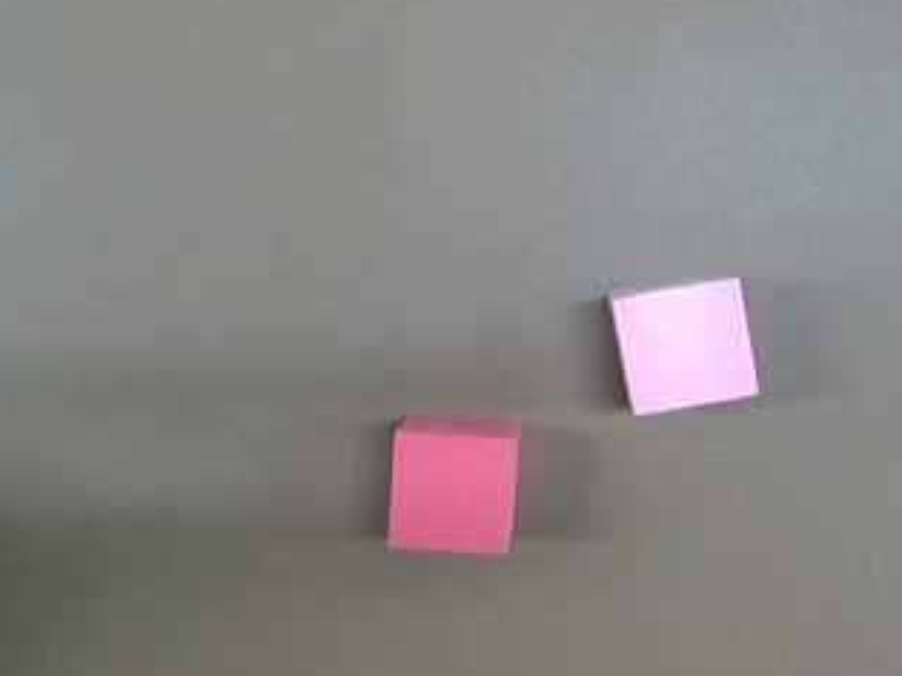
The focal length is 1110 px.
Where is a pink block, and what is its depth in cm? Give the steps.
Position in the image: (456, 462)
Endpoints: (449, 551), (458, 420)
Span in the image = √((458 − 449)² + (551 − 420)²) = 131 px
True span ≈ 6.6 cm
Distance = focal length × true span / span in the image = 1110 × 6.6 / 131 = 55.9 cm
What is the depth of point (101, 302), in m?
0.604
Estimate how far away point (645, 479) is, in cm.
61.0
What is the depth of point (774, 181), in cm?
59.3
